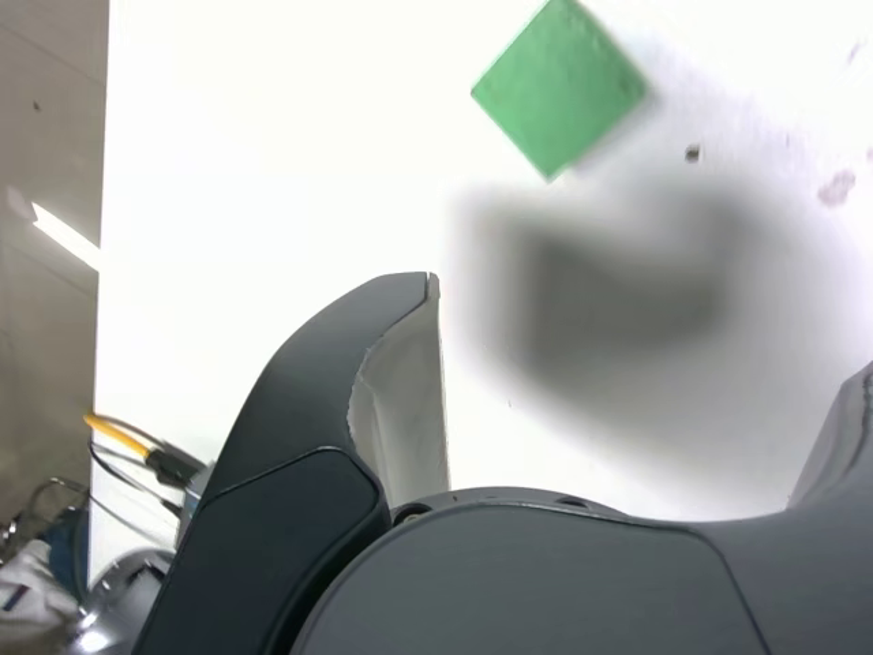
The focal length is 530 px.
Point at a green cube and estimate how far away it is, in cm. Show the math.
Pixel: (561, 86)
Edges: (516, 39), (603, 136)
Size in pixels = √((603 − 516)² + (136 − 39)²) = 130 px
True size ≈ 4.0 cm
Distance = focal length × true size / size in pixels = 530 × 4.0 / 130 = 16.3 cm
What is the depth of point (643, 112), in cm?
19.6
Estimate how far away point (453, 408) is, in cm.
29.3
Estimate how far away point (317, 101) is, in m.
0.235
